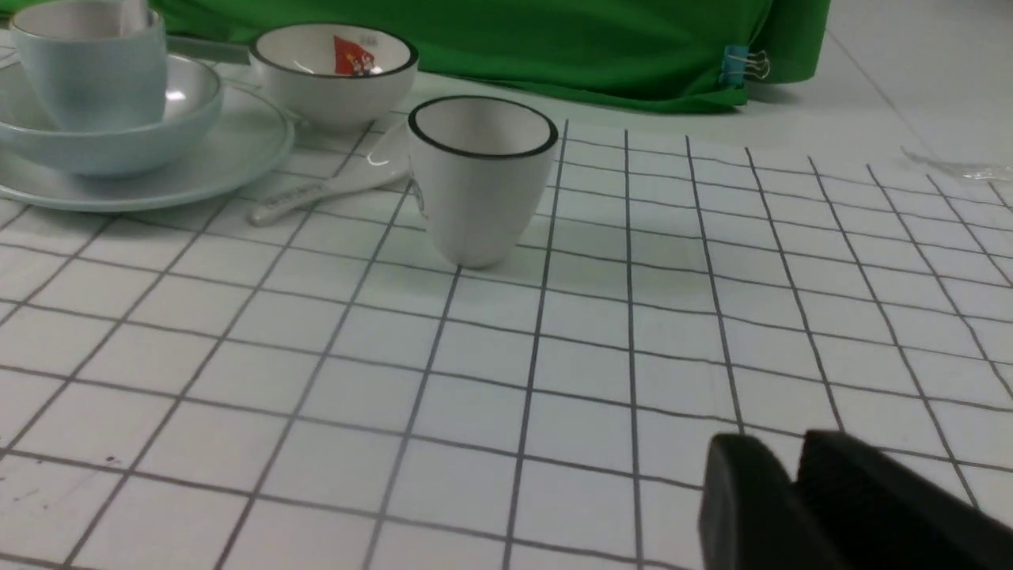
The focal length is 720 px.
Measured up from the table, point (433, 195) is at 0.050m.
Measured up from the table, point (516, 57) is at 0.023m.
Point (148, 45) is 0.084m above the table.
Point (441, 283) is 0.000m above the table.
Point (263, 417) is 0.000m above the table.
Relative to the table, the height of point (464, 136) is 0.061m.
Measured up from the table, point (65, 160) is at 0.037m.
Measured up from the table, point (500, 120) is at 0.070m.
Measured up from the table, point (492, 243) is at 0.022m.
